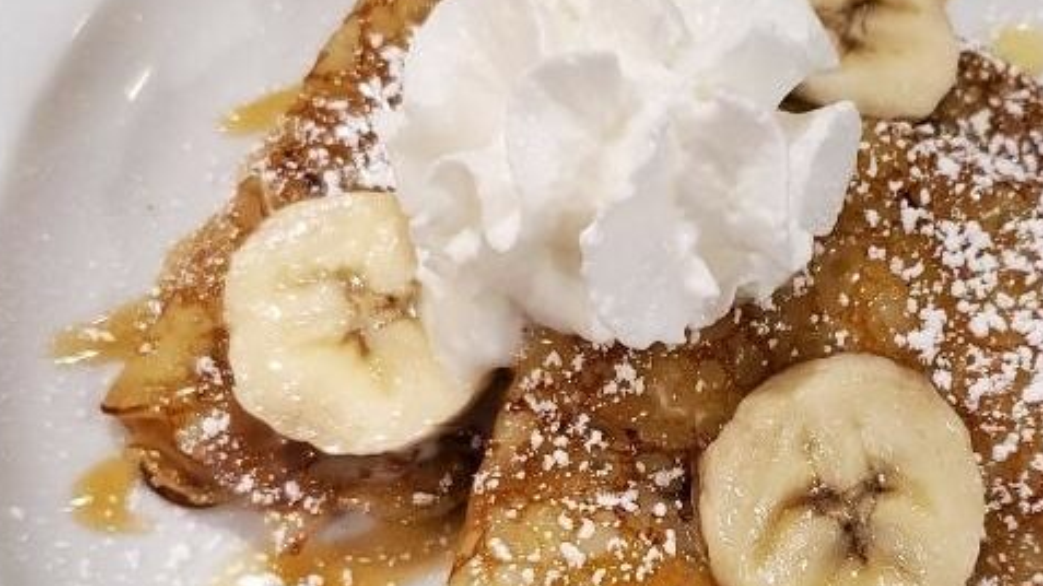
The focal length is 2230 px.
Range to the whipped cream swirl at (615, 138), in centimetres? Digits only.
27.0
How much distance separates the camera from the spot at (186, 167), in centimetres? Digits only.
31.6
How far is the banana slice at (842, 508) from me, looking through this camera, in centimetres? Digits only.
27.6
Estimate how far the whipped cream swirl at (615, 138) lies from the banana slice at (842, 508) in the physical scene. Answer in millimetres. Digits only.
53
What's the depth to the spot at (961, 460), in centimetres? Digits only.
28.0
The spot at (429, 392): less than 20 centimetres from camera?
No
